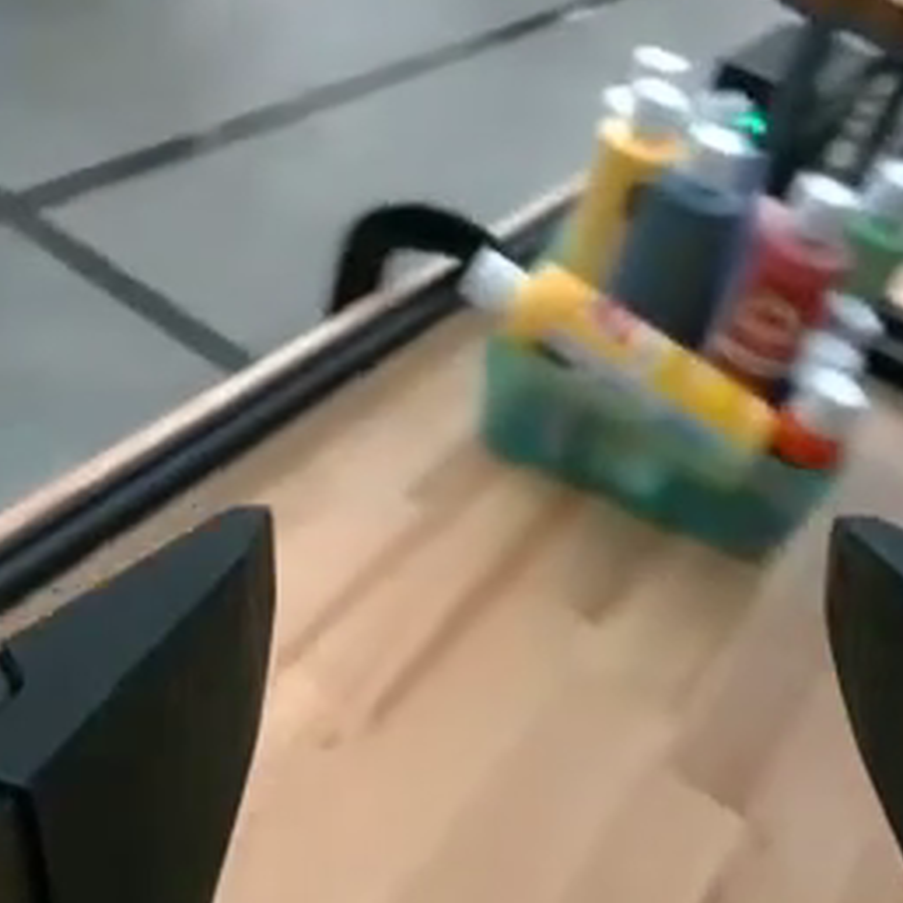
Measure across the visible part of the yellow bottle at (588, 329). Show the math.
Actual size ≈ 16.8 cm
Edges: (467, 268), (776, 424)
Apparent size = √((776 − 467)² + (424 − 268)²) = 346 px
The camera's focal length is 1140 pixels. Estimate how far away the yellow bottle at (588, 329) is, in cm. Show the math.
Depth = focal length × actual size / apparent size = 1140 × 16.8 / 346 = 55.4 cm
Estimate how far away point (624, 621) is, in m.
0.52
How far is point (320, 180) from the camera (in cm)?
258.6
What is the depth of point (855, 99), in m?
2.21
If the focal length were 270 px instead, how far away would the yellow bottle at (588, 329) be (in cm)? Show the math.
Depth = focal length × actual size / apparent size = 270 × 16.8 / 346 = 13.1 cm
